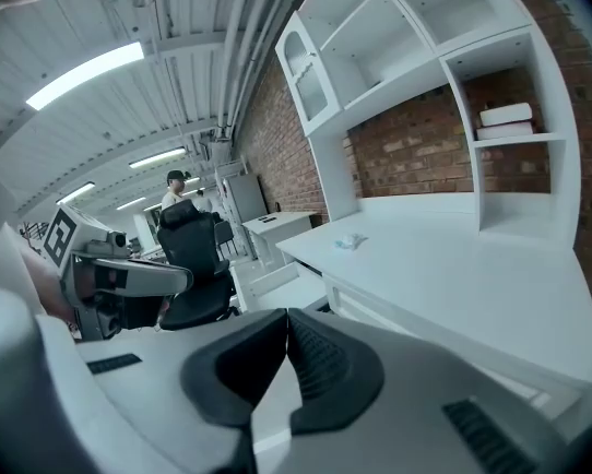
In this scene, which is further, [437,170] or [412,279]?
[437,170]

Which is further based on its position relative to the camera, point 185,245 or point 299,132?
point 299,132

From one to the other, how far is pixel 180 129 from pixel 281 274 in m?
3.451

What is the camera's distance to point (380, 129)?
0.744 metres

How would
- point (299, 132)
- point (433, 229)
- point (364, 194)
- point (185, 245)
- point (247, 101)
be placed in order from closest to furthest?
point (433, 229) → point (364, 194) → point (185, 245) → point (299, 132) → point (247, 101)

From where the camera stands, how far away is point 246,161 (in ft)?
10.462

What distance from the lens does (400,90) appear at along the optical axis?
1.370 ft

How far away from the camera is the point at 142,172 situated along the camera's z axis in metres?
3.315

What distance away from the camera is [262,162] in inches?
95.71

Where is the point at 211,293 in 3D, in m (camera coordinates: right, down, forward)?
(-0.609, 0.415, 1.086)

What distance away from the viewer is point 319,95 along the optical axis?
63.3 cm

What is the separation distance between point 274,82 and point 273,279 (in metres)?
1.924

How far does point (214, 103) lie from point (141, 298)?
3447 mm

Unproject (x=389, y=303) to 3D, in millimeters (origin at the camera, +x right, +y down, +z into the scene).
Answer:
(176, 125, 280)

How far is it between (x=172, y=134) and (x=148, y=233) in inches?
104.86

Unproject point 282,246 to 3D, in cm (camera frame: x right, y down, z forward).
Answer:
(-6.5, 4.5, 78.4)

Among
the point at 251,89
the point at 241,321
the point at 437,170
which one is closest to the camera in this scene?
the point at 241,321

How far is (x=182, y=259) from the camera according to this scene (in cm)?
118.2

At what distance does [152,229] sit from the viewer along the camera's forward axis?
11.577ft

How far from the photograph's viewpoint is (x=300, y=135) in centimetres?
136.6

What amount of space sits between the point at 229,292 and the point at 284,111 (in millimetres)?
1739

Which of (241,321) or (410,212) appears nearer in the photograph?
(241,321)

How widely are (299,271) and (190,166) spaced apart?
4.767 meters
